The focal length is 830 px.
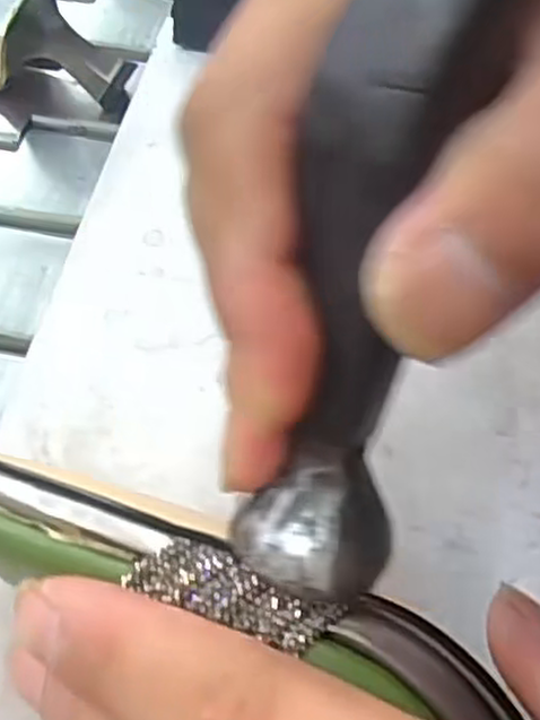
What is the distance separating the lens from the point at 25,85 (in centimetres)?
43.0

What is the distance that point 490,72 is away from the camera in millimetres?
117

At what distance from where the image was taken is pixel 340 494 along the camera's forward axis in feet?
0.475

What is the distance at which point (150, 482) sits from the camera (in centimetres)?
25.1

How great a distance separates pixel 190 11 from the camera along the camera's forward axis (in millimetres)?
338

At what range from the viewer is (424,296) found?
0.109m

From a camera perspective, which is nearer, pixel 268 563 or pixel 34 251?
pixel 268 563

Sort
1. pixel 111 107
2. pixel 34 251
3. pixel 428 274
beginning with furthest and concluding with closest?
pixel 111 107, pixel 34 251, pixel 428 274

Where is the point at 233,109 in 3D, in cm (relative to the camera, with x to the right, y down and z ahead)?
(-0.6, -3.9, 12.3)

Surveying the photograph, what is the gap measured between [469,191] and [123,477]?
170 mm

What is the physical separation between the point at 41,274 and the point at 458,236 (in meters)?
0.278

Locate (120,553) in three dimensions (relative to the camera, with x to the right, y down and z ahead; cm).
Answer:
(-2.8, 3.5, 16.0)

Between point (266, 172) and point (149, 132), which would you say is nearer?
point (266, 172)

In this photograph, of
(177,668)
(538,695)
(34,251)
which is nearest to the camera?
(177,668)

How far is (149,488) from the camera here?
25.0 cm

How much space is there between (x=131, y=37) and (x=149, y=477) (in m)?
0.286

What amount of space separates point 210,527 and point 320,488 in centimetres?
2.7

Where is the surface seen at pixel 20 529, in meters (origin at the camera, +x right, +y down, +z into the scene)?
(-0.048, 0.032, 0.165)

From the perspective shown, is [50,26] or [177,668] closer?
[177,668]

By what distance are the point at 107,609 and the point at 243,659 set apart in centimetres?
2.5

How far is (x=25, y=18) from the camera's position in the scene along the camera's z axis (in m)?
0.378

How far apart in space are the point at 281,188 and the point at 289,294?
16 millimetres

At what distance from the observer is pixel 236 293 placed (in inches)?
4.96
